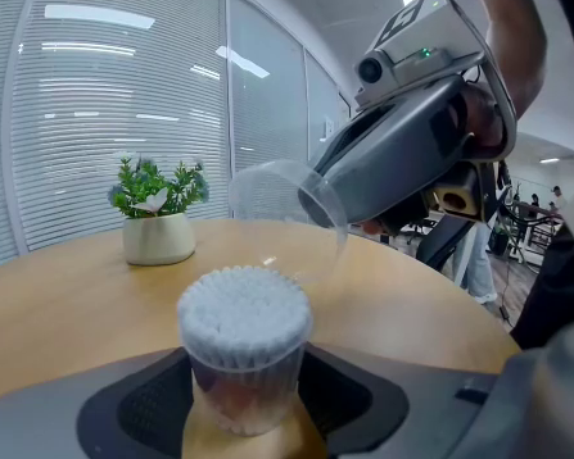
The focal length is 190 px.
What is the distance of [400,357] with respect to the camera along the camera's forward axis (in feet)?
0.404

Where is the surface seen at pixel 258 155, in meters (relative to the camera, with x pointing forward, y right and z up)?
(1.315, -0.184, 0.524)

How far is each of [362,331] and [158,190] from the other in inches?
13.38

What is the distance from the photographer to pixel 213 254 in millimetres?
323

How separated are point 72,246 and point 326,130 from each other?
8.456 feet

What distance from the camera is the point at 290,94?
5.100 feet

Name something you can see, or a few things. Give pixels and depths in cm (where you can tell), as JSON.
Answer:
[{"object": "lid", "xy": [272, 200]}, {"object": "cotton swab container", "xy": [244, 348], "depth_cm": 5.2}]

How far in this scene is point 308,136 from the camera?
1911mm

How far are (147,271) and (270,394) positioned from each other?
272 mm

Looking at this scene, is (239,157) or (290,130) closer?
(239,157)

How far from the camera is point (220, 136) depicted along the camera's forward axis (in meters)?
1.016

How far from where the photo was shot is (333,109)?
2.438m

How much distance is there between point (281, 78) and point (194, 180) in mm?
1621

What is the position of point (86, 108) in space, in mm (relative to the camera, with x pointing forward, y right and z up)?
(425, -723, 502)

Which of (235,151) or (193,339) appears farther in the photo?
(235,151)

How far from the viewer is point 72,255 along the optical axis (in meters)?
0.266

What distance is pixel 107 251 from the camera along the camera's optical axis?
1.007 feet

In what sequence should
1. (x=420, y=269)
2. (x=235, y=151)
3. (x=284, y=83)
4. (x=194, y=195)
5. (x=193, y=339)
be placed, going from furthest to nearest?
(x=284, y=83), (x=235, y=151), (x=194, y=195), (x=420, y=269), (x=193, y=339)
